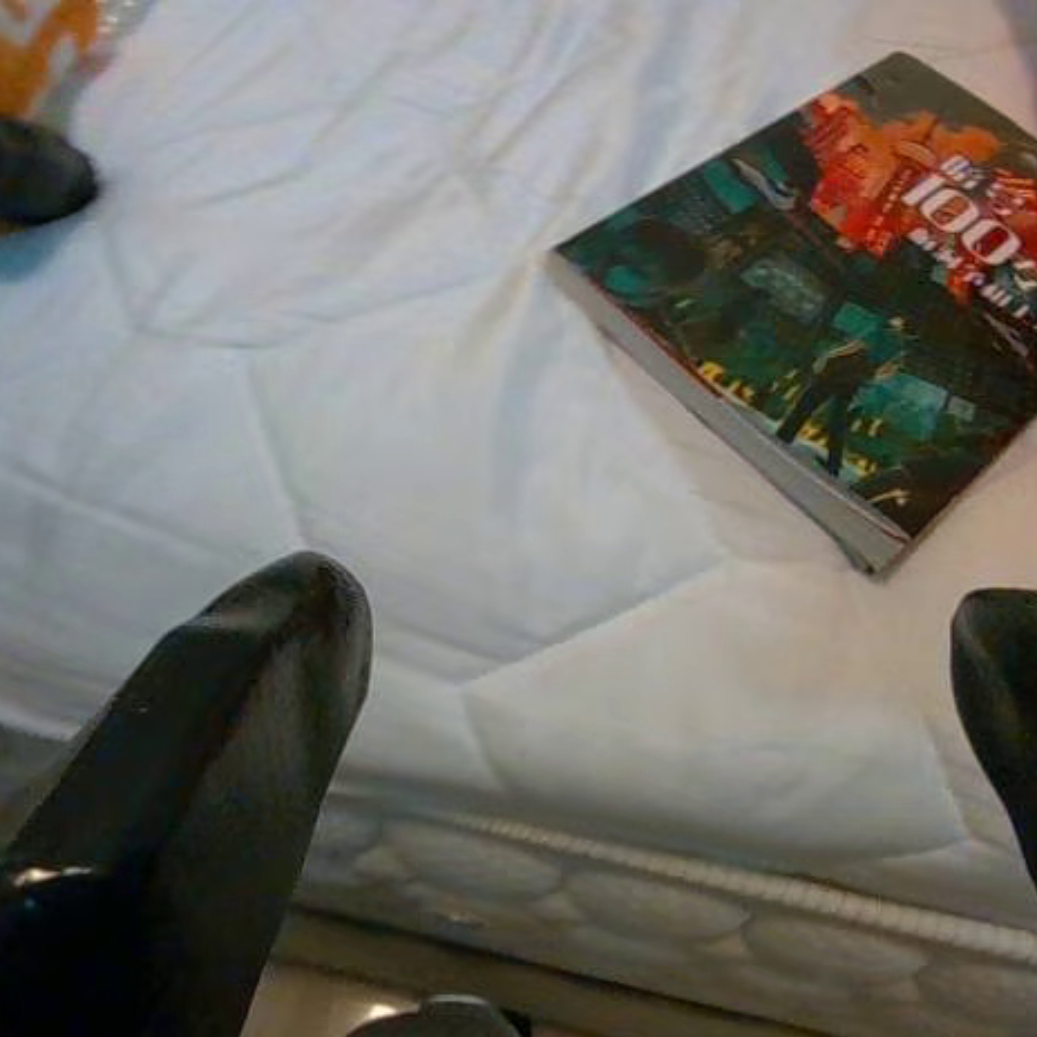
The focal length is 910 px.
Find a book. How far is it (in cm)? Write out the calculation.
Location: (852, 267)
Edge pixels: (734, 144), (1024, 425)
Apparent span = √((1024 - 734)² + (425 - 144)²) = 404 px
Physical span ≈ 13.8 cm
Distance = focal length · physical span / apparent span = 910 · 13.8 / 404 = 31.1 cm
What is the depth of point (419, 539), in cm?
25.1
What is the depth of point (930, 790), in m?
0.252
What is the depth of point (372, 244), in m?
0.281
